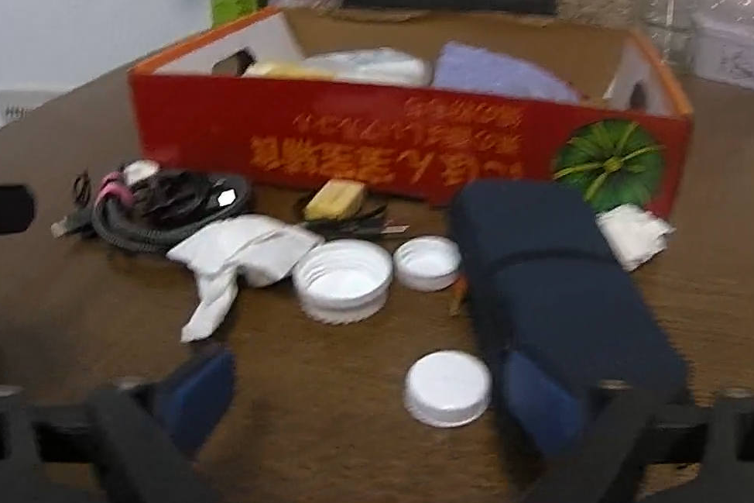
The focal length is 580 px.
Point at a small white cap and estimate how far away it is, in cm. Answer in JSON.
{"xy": [448, 384], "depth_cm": 19.7}
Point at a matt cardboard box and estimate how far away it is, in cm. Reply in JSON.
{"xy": [285, 132], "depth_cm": 32.0}
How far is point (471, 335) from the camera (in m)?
0.232
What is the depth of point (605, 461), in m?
0.069
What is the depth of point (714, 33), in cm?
55.9
